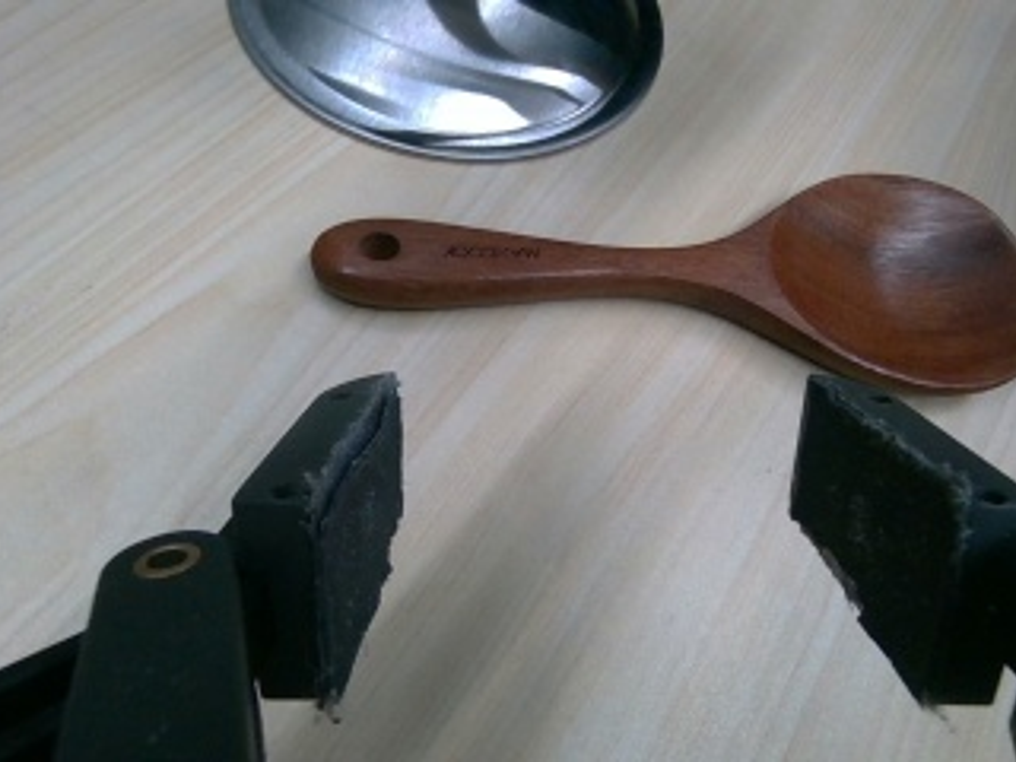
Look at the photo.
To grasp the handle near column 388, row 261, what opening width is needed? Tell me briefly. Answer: 19 mm wide.
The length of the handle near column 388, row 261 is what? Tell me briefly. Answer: around 103 mm
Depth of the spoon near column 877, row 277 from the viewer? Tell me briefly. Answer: It's roughly 209 mm from the lens.
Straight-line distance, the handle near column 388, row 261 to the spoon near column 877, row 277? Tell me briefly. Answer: The distance is about 145 mm.
